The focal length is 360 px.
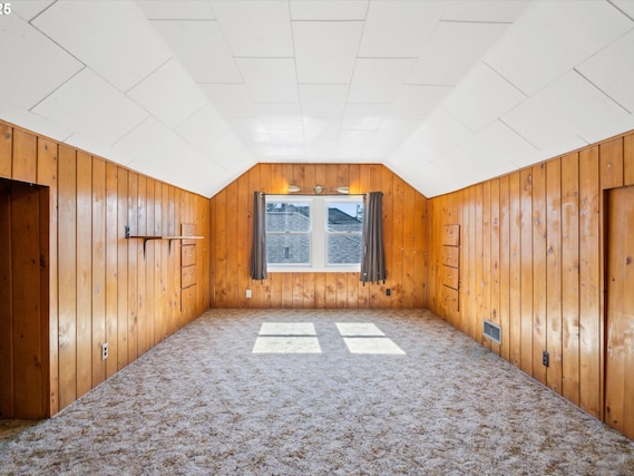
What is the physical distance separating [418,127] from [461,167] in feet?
2.25

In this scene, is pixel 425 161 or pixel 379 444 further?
pixel 425 161

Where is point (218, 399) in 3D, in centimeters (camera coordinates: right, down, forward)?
(-72, 119, 267)

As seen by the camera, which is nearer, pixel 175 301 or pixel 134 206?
pixel 134 206

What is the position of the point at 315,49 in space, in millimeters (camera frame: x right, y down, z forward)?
(-7, -1185, 2291)

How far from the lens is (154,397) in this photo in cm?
270

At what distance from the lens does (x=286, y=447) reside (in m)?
2.07

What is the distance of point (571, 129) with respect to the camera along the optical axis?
2.40 m

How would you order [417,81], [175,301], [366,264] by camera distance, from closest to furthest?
[417,81]
[175,301]
[366,264]

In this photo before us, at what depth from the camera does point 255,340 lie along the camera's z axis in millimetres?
4104

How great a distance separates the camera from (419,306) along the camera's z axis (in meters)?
5.76

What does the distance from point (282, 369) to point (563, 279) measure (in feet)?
7.81

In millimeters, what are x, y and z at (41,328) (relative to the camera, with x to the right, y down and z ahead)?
(-1765, 579, 2331)

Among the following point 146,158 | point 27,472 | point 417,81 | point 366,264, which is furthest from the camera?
point 366,264

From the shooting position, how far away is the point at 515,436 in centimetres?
218

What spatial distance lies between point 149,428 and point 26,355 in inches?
37.0

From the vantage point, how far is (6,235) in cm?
235

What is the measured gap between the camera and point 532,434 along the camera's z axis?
7.23ft

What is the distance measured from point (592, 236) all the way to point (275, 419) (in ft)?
7.95

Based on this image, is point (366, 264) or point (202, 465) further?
point (366, 264)

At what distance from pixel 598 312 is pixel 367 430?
5.53 ft

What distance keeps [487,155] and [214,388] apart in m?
3.15

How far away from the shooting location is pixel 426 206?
19.0 feet
